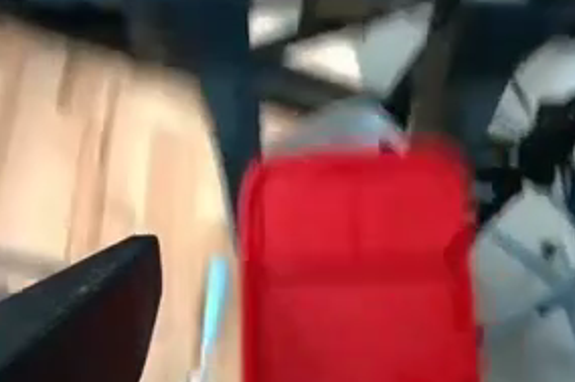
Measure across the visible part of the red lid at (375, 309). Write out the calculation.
True size ≈ 4.6 cm
Edges: (241, 315), (472, 306)
Apparent size = sqrt((472 - 241)^2 + (315 - 306)^2) = 231 px
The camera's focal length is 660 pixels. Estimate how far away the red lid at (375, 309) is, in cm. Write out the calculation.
Depth = focal length * true size / apparent size = 660 * 4.6 / 231 = 13.1 cm
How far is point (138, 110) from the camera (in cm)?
63.1
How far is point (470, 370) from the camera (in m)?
0.128
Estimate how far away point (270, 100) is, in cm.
73.8
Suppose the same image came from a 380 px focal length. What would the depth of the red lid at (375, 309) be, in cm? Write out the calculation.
Depth = focal length * true size / apparent size = 380 * 4.6 / 231 = 7.6 cm
